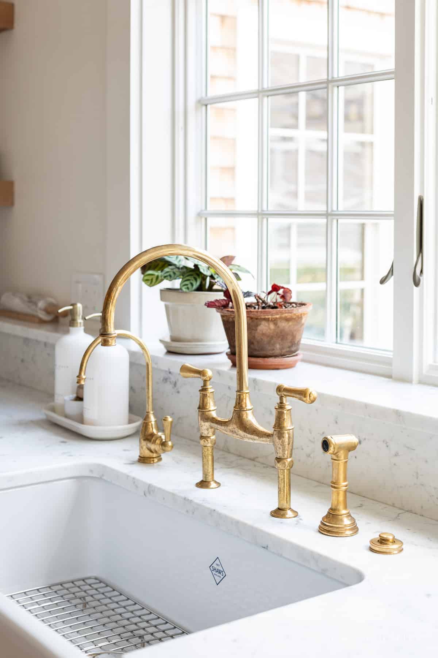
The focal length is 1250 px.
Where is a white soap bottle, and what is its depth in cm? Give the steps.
Position in the image: (107, 386)
Endpoints: (99, 314), (104, 424)
Size in pixels = √((104 − 99)² + (424 − 314)²) = 110 px
Real size ≈ 20.4 cm
Depth = focal length × real size ÷ size in pixels = 1250 × 20.4 ÷ 110 = 231.8 cm
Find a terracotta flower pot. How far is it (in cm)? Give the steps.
Position in the image: (268, 330)
Endpoints: (225, 332), (303, 329)
Size in pixels = √((303 − 225)² + (332 − 329)²) = 78 px
Real size ≈ 13.8 cm
Depth = focal length × real size ÷ size in pixels = 1250 × 13.8 ÷ 78 = 221.2 cm
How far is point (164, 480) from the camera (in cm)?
205.9
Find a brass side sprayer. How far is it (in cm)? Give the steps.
Position in the image: (339, 487)
Endpoints: (337, 536), (340, 434)
Size in pixels = √((340 − 337)² + (536 − 434)²) = 102 px
Real size ≈ 14.8 cm
Depth = focal length × real size ÷ size in pixels = 1250 × 14.8 ÷ 102 = 181.4 cm
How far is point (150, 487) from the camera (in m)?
2.04
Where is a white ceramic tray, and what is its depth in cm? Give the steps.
Position in the image: (94, 428)
Endpoints: (45, 416), (136, 431)
Size in pixels = √((136 − 45)² + (431 − 416)²) = 92 px
Real size ≈ 17.1 cm
Depth = focal length × real size ÷ size in pixels = 1250 × 17.1 ÷ 92 = 232.3 cm
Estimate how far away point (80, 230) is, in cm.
276.8
